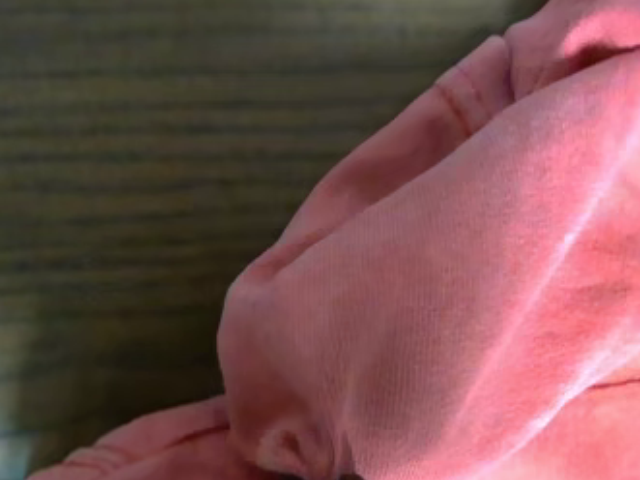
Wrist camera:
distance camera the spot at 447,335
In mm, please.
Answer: It's 118mm away.
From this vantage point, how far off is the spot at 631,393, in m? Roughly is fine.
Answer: I'd say 0.16m.
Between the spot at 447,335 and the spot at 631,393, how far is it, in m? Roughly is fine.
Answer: About 0.07m.
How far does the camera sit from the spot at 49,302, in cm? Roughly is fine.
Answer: I'd say 13cm.
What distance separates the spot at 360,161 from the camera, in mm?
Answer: Somewhere near 138mm.
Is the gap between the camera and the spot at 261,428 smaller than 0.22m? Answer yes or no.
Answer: Yes.
